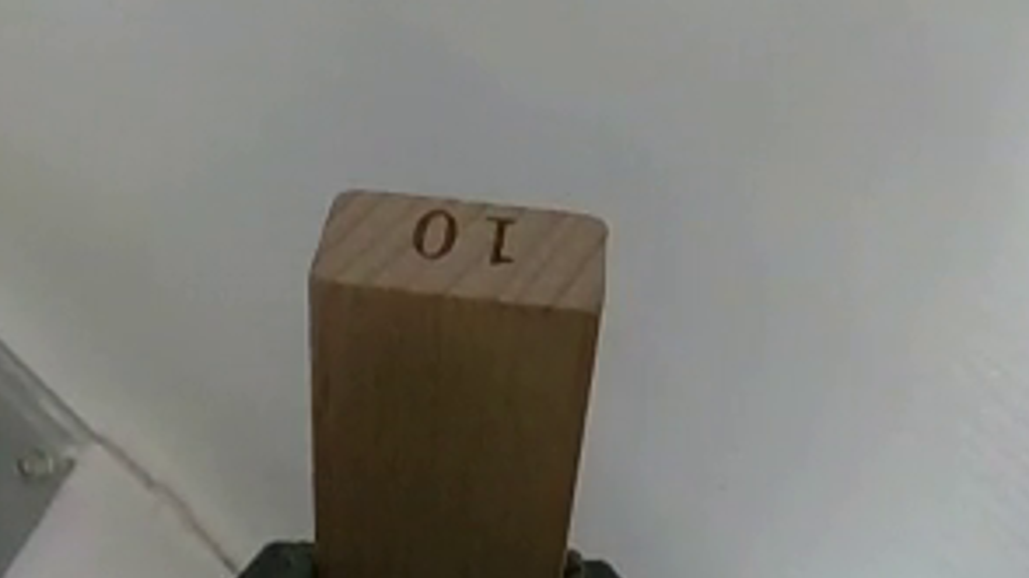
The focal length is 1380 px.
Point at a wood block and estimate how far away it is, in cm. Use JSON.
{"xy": [456, 310], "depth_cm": 11.3}
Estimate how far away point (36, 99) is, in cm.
43.0
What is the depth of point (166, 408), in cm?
42.9
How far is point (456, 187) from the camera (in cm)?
38.3
